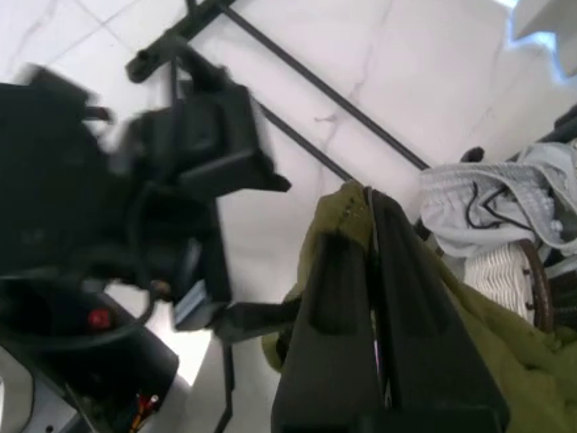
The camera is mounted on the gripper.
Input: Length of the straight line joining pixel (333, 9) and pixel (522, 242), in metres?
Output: Straight line: 0.852 metres.
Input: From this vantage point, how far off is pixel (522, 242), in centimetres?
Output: Roughly 46.2 centimetres.
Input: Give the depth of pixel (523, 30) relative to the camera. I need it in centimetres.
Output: I'd say 108.0 centimetres.
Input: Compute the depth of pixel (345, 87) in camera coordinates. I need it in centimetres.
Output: 103.5 centimetres.
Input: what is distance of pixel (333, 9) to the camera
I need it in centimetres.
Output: 108.6 centimetres or so.
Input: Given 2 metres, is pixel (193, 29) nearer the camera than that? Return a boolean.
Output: True
